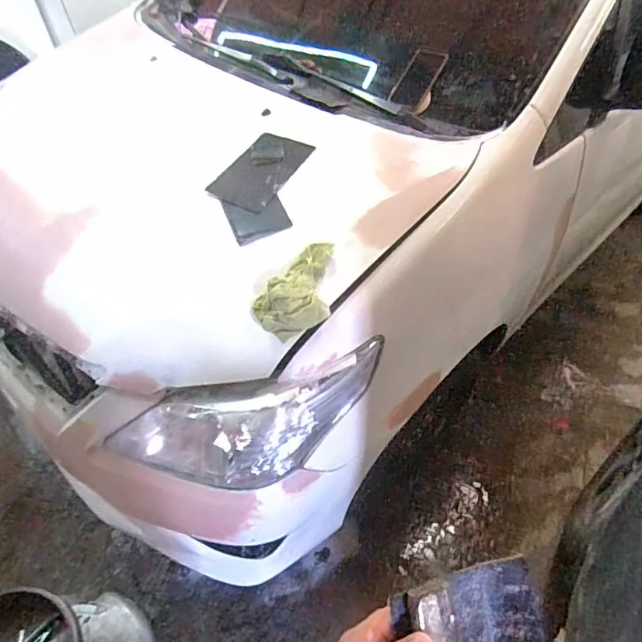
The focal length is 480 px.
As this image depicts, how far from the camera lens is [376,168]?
3.267ft

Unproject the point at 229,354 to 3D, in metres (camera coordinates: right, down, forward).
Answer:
(-0.162, 0.060, 0.848)

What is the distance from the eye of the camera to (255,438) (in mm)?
890

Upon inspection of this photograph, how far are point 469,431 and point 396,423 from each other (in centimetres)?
79.0

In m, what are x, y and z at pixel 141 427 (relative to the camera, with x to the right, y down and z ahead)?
(-0.350, 0.206, 0.927)

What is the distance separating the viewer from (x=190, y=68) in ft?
4.56

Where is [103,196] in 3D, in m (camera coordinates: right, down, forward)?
(-0.475, -0.273, 1.042)

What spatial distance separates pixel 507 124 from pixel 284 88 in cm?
56.6

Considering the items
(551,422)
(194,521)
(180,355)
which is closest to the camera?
(180,355)

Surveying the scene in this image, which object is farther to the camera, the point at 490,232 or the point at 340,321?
the point at 490,232

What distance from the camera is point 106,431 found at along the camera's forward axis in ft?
3.16

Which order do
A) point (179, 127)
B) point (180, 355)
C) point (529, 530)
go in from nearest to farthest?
point (180, 355) → point (179, 127) → point (529, 530)

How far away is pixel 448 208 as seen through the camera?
992 millimetres

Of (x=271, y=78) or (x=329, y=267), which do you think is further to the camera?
(x=271, y=78)

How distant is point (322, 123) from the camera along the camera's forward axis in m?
1.12

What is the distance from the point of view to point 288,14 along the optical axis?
1836mm

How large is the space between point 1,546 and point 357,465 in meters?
1.20

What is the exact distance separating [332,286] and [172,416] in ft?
1.29

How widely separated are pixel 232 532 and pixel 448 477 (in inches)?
35.32

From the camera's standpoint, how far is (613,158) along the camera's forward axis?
1.84m

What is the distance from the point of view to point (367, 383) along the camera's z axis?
36.68 inches

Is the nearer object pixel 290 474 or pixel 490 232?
pixel 290 474

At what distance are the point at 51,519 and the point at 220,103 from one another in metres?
1.37
